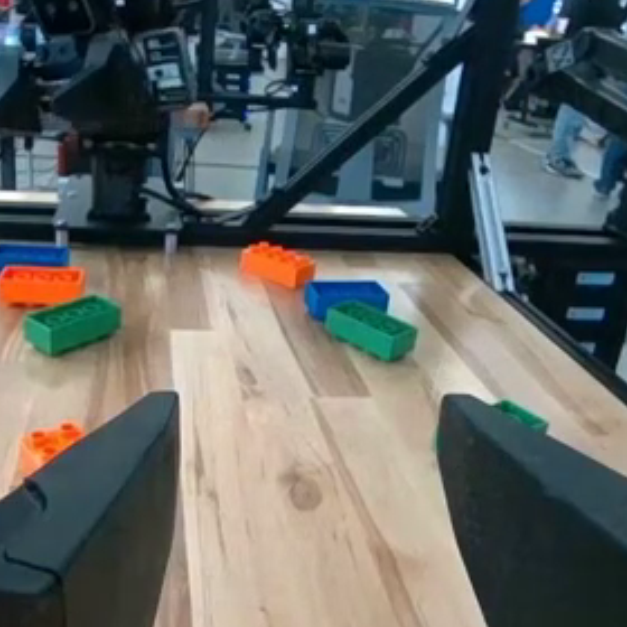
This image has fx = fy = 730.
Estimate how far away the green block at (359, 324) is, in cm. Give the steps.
Physical span ~ 6.9 cm
Edge pixels: (329, 310), (410, 349)
Span in pixels = sqrt((410 - 329)**2 + (349 - 310)**2) = 90 px
Distance = focal length * physical span / span in pixels = 730 * 6.9 / 90 = 56.0 cm
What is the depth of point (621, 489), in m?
0.07
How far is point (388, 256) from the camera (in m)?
0.77
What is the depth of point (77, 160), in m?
0.75
